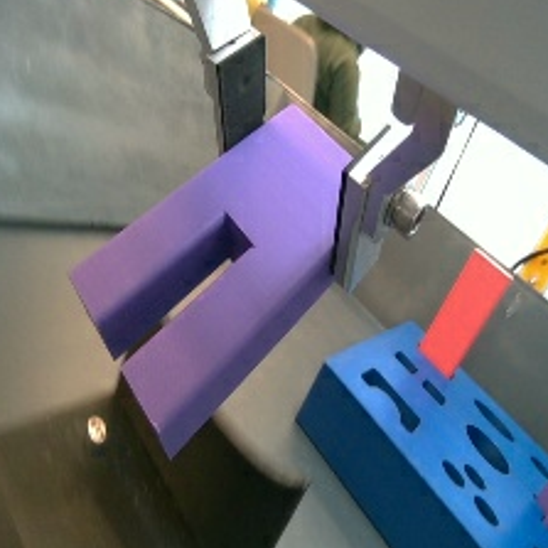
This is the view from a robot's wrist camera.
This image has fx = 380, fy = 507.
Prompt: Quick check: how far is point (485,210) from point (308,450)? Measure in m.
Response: 2.040 m.

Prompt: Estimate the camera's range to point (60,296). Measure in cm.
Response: 27.7 cm.

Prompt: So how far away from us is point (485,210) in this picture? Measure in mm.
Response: 1994 mm.

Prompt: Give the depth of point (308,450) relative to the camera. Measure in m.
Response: 0.300 m.

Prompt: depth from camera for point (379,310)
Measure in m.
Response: 0.576 m.

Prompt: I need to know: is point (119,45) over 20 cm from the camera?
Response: Yes.

